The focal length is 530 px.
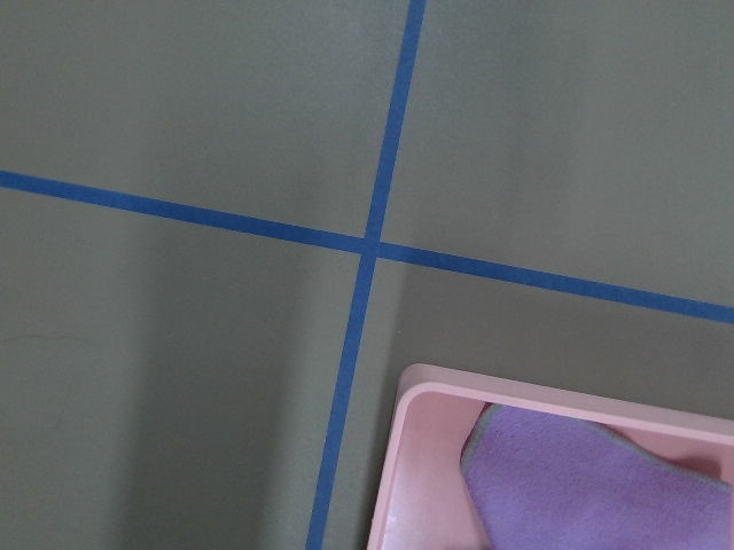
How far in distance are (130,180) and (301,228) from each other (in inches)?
4.37

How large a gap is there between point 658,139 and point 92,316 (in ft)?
1.226

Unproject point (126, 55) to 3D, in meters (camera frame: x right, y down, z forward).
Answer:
(-0.151, -0.136, 0.331)

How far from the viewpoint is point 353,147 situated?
1.091 ft

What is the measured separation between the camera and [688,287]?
1.101 ft

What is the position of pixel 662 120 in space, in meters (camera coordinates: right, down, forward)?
(0.185, -0.096, 0.333)

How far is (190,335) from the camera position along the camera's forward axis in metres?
0.334

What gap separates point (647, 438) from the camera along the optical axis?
0.333 m

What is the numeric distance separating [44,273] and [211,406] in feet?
0.441

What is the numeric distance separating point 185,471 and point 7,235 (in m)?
0.186

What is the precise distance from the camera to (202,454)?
1.101ft

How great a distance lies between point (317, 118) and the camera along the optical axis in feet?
1.089

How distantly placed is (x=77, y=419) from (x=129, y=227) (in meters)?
0.126

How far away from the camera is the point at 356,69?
331mm

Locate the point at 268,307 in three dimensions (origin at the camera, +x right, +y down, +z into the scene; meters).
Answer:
(-0.063, 0.022, 0.334)

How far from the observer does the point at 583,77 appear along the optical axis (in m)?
0.332

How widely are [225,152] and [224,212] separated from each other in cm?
3.7

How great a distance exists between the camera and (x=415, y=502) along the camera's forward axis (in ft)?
1.092
